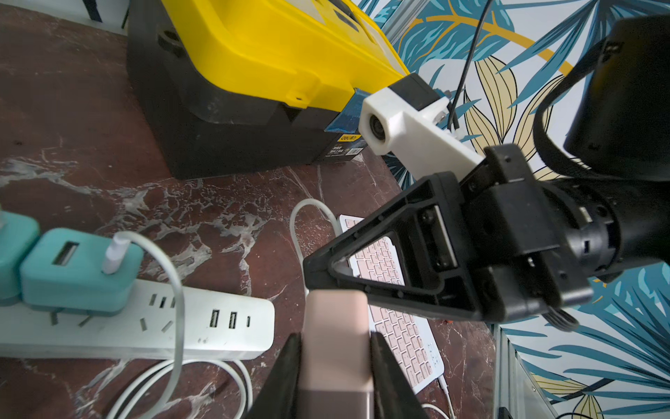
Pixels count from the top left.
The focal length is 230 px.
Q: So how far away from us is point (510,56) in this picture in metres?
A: 0.482
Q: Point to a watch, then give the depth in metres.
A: No watch visible.
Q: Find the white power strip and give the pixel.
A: (145,326)
